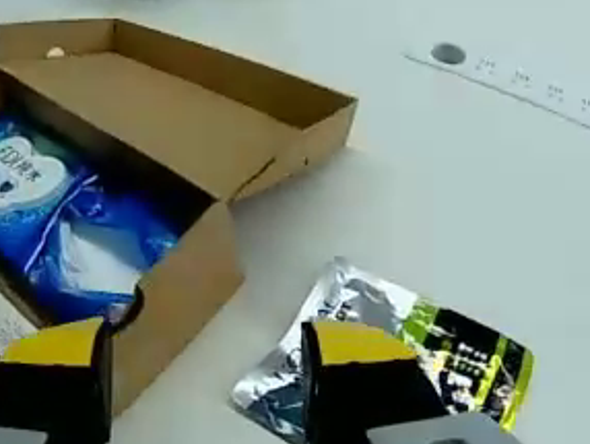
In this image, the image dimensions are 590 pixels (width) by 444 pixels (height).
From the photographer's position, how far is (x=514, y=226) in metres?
0.304

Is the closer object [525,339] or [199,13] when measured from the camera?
[525,339]

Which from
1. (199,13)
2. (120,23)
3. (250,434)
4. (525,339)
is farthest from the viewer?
(199,13)

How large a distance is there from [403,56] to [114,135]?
12.35 inches

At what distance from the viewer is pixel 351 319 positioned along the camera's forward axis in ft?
0.887

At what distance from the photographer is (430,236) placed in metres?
0.305

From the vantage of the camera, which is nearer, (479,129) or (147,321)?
(147,321)

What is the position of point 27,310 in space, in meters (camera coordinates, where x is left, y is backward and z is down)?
(0.183, -0.263, 0.072)

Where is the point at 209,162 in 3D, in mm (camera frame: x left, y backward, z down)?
(51, -254, -35)

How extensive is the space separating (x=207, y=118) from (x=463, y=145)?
0.217 m

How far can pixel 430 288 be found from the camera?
282 millimetres

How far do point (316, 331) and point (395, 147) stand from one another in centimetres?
27.4

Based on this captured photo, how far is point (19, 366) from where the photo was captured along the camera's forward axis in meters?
0.077

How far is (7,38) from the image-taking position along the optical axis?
0.314m

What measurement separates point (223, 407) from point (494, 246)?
0.690 feet

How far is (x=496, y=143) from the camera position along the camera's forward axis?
13.87 inches

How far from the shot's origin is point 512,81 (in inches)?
15.71

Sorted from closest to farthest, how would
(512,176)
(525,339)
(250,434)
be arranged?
(250,434) < (525,339) < (512,176)

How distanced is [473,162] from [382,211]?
9.6cm

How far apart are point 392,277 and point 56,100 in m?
0.270

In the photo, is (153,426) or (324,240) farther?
(324,240)

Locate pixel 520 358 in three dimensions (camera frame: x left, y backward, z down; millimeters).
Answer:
(-147, -245, 93)

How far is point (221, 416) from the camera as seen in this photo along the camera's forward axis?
0.238 m
